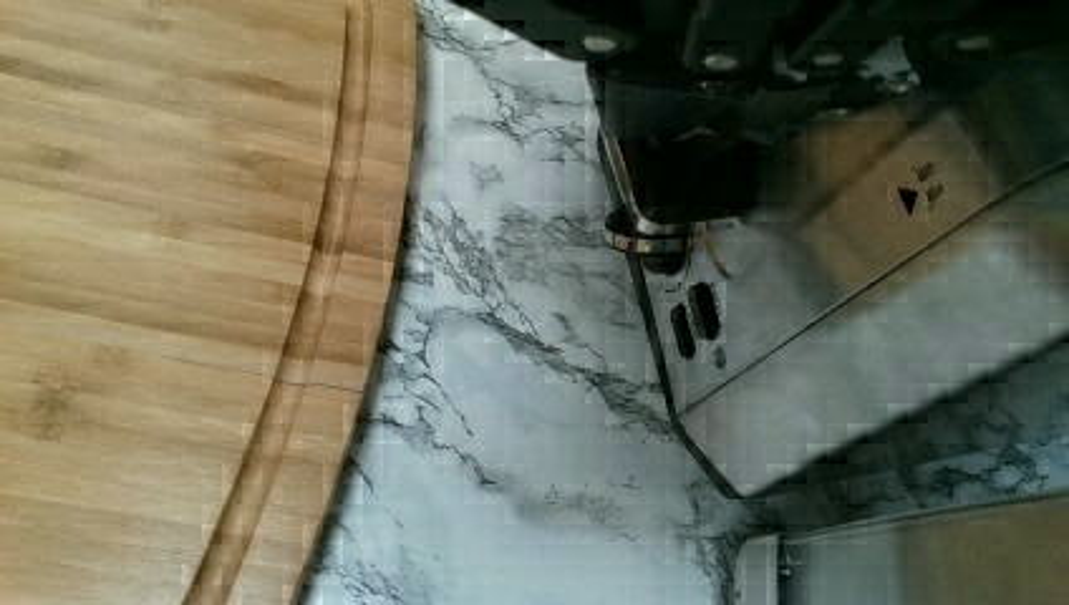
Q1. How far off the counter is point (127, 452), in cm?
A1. 1.9

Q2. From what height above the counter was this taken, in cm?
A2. 24.9

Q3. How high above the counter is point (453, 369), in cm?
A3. 0.0

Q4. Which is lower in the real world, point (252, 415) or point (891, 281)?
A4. point (252, 415)

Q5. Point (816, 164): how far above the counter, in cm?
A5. 12.5

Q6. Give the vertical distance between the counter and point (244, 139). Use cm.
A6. 1.9

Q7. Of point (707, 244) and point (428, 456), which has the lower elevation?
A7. point (428, 456)

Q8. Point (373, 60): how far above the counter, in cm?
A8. 2.0

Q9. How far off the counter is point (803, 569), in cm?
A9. 6.9

